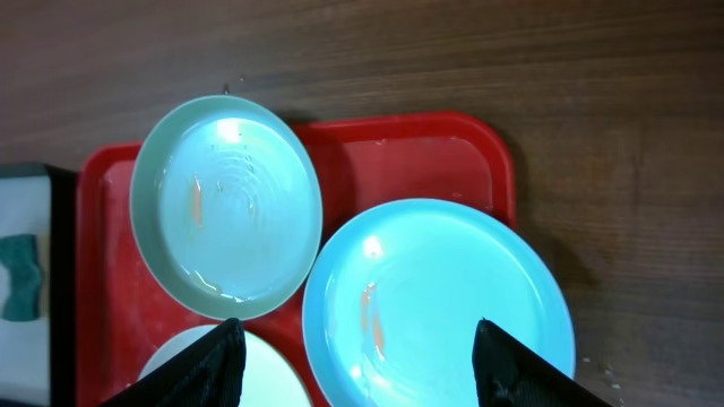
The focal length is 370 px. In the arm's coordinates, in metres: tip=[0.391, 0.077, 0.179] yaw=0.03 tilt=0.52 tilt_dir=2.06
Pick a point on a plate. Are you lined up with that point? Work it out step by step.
Plate: at (425, 269)
Going straight down, the gripper lands at: (420, 258)
Error right in the picture: about 0.004 m
Error up in the picture: about -0.008 m
Picture right, in the arm's axes = (cos(yaw), sin(yaw)) = (cos(0.03), sin(0.03)) = (1.000, 0.030)
Picture up, in the arm's axes = (-sin(yaw), cos(yaw)) = (-0.030, 1.000)
Move = error right * picture right + error up * picture up = 0.004 * (1.000, 0.030) + (-0.008) * (-0.030, 1.000) = (0.004, -0.008) m
New position = tip + move = (0.391, 0.077) + (0.004, -0.008) = (0.395, 0.069) m
Length of the move = sqrt(0.004^2 + (-0.008)^2) = 0.009 m
Lined up (within 0.02 m)? 0.009 < 0.02, so yes
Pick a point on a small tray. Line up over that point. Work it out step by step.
Small tray: at (388, 158)
Going straight down, the gripper lands at: (420, 258)
Error right in the picture: about -0.026 m
Error up in the picture: about 0.076 m
Picture right, in the arm's axes = (cos(yaw), sin(yaw)) = (cos(0.03), sin(0.03)) = (1.000, 0.030)
Picture up, in the arm's axes = (-sin(yaw), cos(yaw)) = (-0.030, 1.000)
Move = error right * picture right + error up * picture up = -0.026 * (1.000, 0.030) + 0.076 * (-0.030, 1.000) = (-0.028, 0.075) m
New position = tip + move = (0.391, 0.077) + (-0.028, 0.075) = (0.363, 0.152) m
Length of the move = sqrt((-0.028)^2 + 0.075^2) = 0.080 m
Lined up before the move (within 0.02 m)? 0.080 >= 0.02, so no
